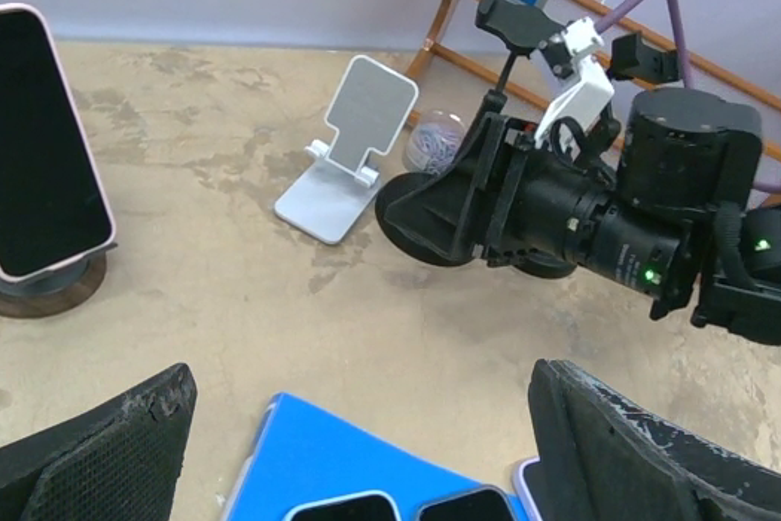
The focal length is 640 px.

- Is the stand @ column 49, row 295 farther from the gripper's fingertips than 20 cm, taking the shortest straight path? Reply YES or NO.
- YES
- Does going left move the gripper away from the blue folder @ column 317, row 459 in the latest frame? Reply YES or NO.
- NO
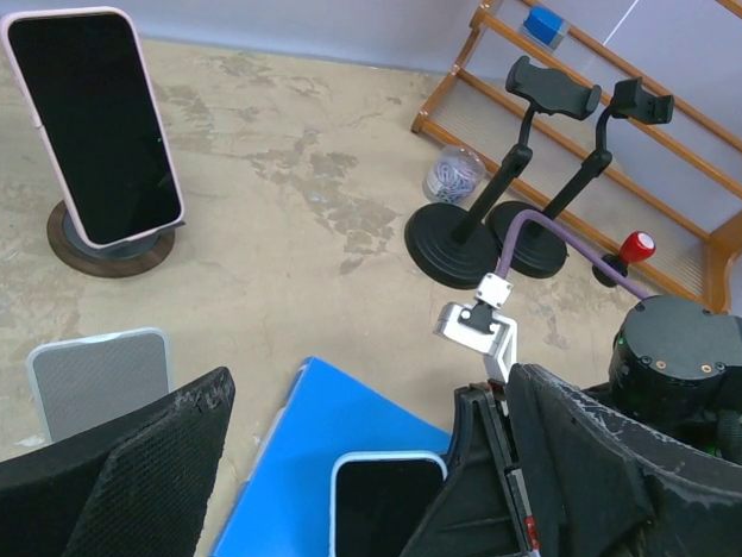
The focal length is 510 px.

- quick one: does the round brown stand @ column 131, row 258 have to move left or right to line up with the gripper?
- Right
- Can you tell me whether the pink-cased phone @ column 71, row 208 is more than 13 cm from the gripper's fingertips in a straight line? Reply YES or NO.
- YES
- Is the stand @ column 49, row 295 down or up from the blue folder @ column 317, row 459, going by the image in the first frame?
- Up
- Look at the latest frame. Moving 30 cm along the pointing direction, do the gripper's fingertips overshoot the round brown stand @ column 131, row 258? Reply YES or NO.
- YES
